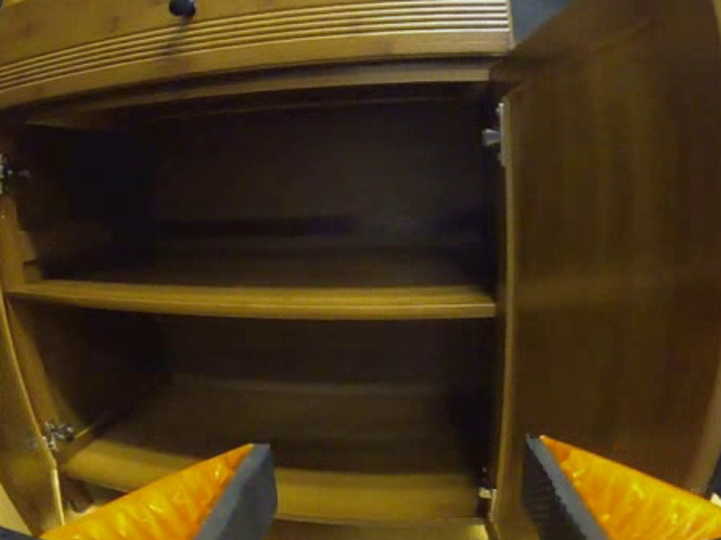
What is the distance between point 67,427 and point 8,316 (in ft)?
0.682

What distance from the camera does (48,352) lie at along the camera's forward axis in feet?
1.862

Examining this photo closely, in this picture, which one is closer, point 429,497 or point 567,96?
point 567,96

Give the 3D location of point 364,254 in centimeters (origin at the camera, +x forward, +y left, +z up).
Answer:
(73.7, -0.6, 2.6)

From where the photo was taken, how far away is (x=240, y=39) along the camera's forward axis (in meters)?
0.387

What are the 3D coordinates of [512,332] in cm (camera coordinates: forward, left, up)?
(40.0, -12.3, -5.9)

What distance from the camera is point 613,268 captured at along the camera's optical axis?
21.4 centimetres

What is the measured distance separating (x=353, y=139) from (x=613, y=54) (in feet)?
2.030

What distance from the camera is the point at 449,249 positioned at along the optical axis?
747mm

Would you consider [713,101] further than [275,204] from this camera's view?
No

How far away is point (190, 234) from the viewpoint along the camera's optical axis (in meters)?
0.823

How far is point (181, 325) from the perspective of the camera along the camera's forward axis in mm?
879

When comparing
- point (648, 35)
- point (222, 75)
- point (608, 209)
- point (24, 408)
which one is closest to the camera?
point (648, 35)

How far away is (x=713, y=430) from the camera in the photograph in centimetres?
13.5

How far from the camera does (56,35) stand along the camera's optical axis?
402 mm

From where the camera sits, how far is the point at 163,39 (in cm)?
39.4

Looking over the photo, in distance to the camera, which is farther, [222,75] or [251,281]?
[251,281]

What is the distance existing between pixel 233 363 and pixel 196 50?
0.644m

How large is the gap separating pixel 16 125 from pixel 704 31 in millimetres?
636

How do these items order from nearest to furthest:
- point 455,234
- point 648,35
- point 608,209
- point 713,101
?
point 713,101
point 648,35
point 608,209
point 455,234

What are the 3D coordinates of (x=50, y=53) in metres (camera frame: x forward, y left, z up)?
(0.406, 0.321, 0.237)

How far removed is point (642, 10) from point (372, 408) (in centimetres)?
76.2

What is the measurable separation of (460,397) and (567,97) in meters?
0.697
